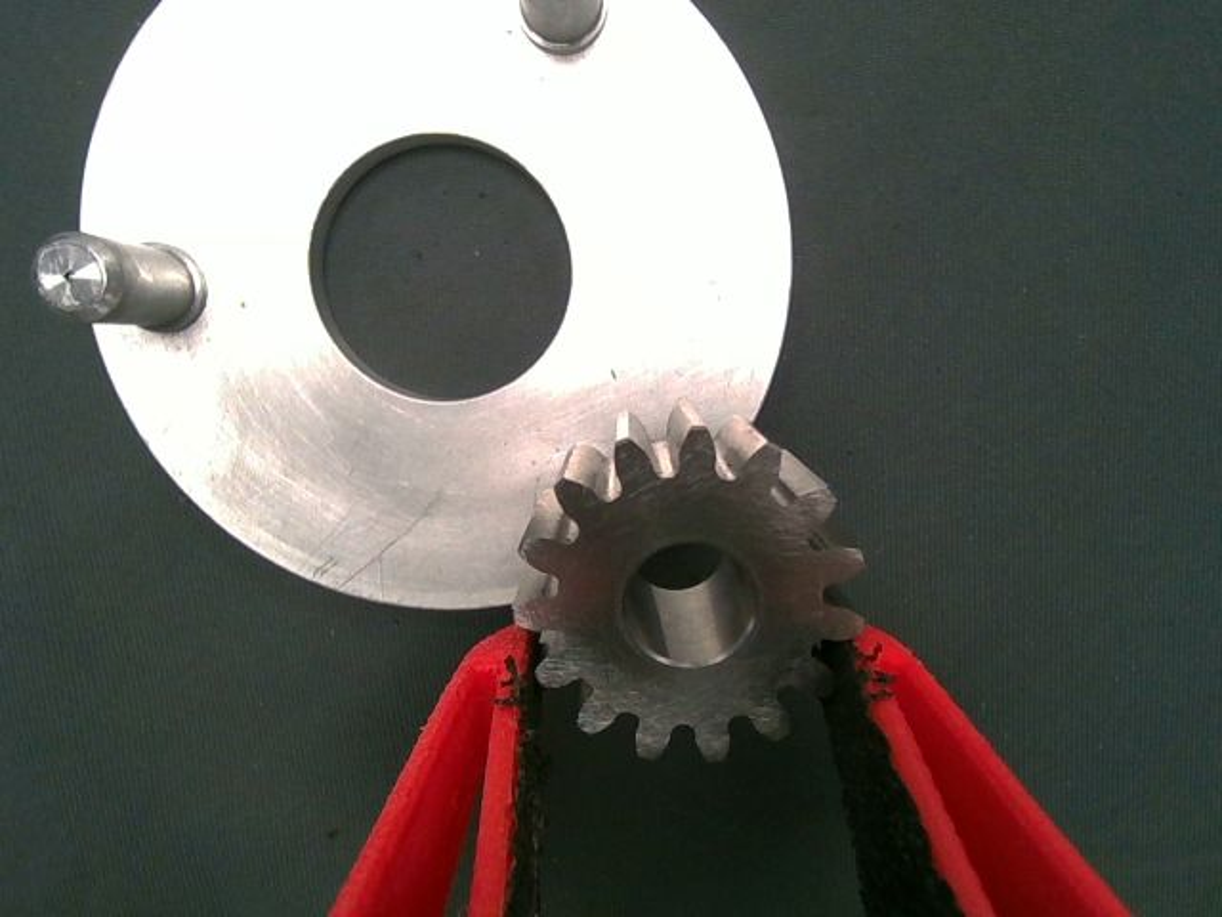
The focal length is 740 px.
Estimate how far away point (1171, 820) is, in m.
0.175
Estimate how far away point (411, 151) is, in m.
0.143
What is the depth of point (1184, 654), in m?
0.168
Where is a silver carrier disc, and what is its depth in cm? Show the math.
Pixel: (388, 495)
Opposite edges: (207, 304), (787, 304)
Apparent size = 787 - 207 = 580 px
Real size ≈ 11.4 cm
Depth = focal length · real size / apparent size = 740 · 11.4 / 580 = 14.5 cm
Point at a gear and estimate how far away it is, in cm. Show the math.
Pixel: (697, 625)
Opposite edges: (581, 725), (781, 450)
Apparent size = √((781 - 581)² + (725 - 450)²) = 340 px
Real size ≈ 4.1 cm
Depth = focal length · real size / apparent size = 740 · 4.1 / 340 = 8.9 cm
